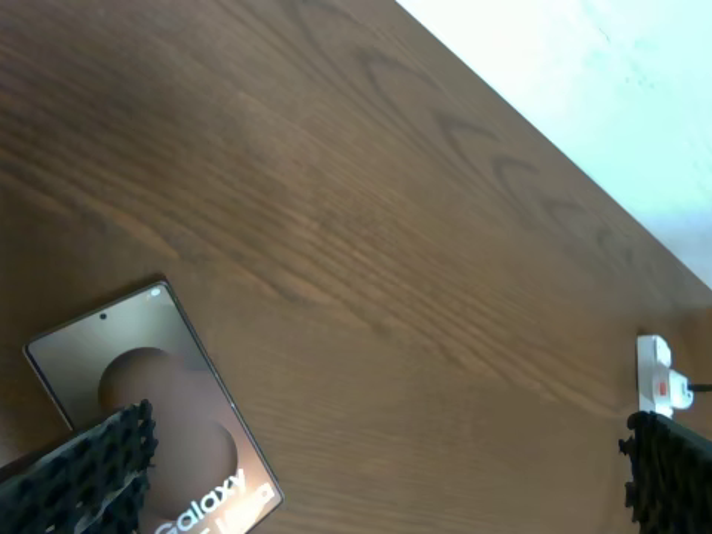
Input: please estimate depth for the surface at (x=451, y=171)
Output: roughly 0.51 m
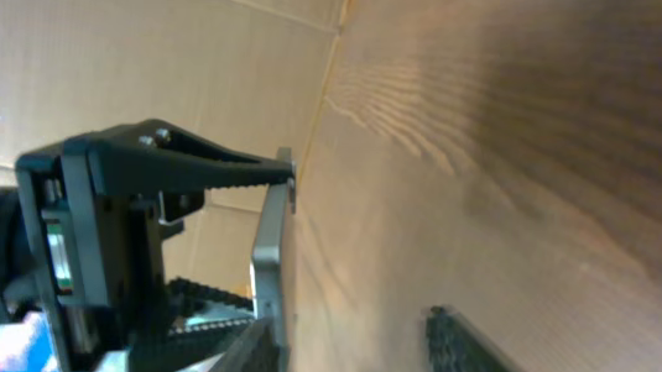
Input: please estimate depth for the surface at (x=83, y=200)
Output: roughly 0.15 m
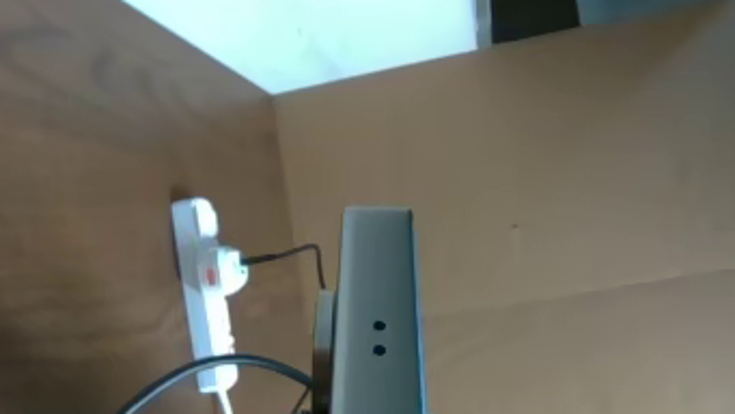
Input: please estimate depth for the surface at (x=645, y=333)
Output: roughly 1.05 m
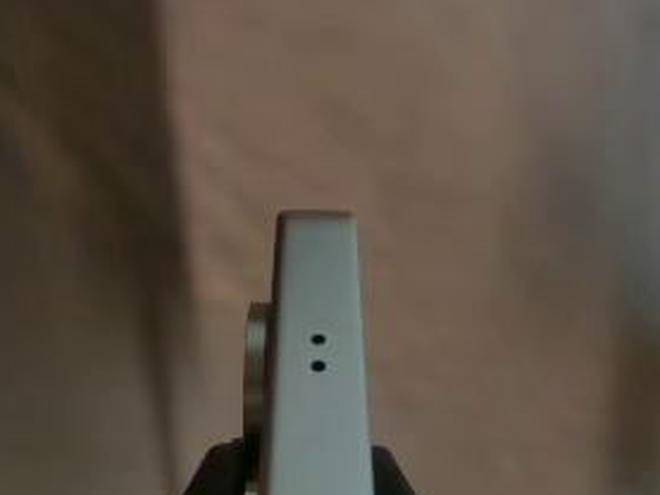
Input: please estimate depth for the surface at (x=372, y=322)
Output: roughly 0.32 m
